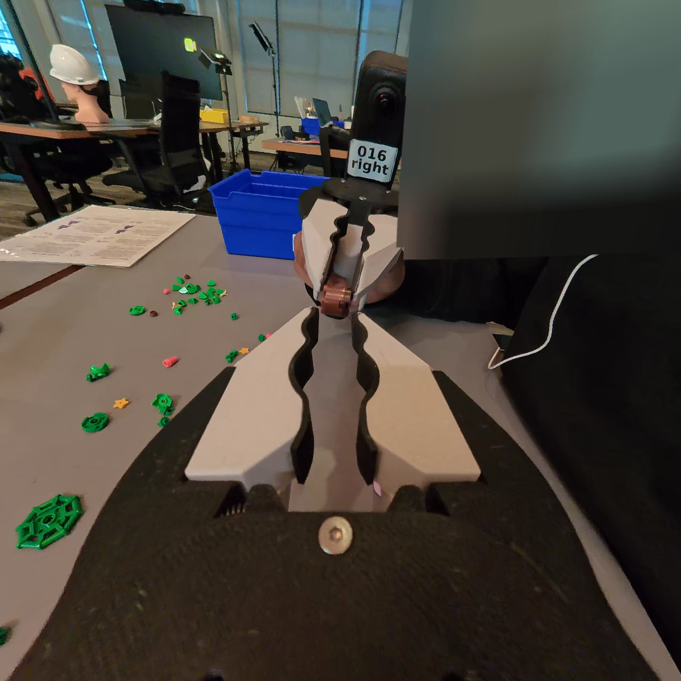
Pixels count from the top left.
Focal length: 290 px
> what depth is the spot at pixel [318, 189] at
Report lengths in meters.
0.238 m.
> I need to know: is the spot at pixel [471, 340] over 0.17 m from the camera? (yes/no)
Yes.
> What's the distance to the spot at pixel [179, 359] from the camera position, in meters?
0.287 m.
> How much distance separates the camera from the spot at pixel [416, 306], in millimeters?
385 mm.
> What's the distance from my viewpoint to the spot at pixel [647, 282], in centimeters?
18.8 cm.
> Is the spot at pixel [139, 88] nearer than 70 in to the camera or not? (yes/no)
No.
